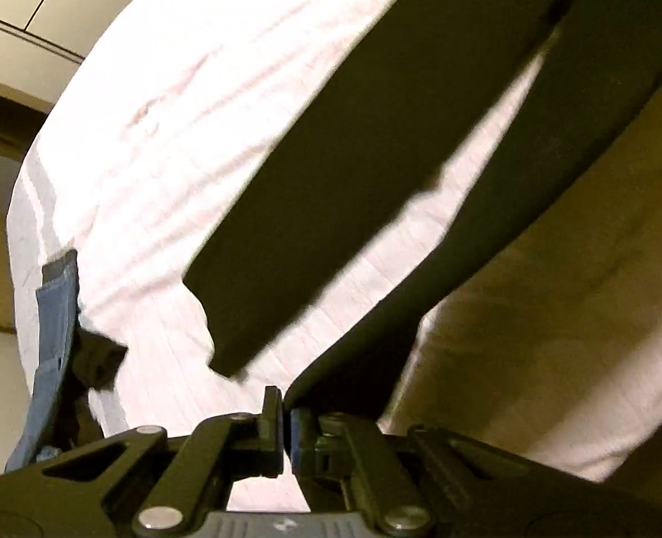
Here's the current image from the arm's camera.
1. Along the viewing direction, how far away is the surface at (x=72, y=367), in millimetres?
624 millimetres.
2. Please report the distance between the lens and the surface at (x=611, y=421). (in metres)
0.261 metres.
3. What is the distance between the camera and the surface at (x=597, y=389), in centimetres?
27.2 centimetres.
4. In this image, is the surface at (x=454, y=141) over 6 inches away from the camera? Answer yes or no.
Yes.
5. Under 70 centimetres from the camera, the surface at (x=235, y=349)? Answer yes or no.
Yes.
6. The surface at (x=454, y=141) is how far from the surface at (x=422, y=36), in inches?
5.9 inches.
